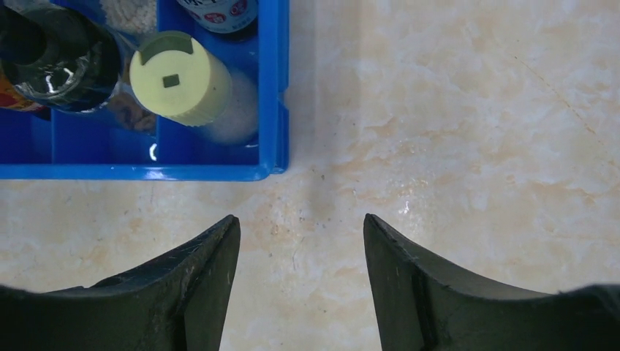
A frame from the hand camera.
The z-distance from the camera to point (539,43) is 257 millimetres.
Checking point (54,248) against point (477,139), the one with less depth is point (477,139).
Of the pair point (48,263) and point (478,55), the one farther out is point (48,263).
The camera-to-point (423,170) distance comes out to 269 millimetres.
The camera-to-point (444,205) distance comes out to 268 millimetres.
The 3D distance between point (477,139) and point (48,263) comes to 416 millimetres.
